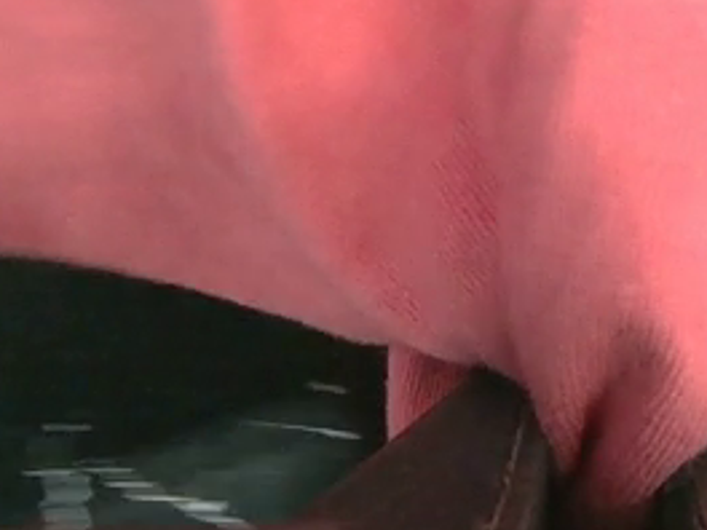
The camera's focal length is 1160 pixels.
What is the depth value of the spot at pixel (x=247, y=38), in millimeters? 122 millimetres
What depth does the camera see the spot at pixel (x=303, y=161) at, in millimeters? 125 millimetres
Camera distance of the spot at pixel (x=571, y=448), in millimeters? 104 millimetres
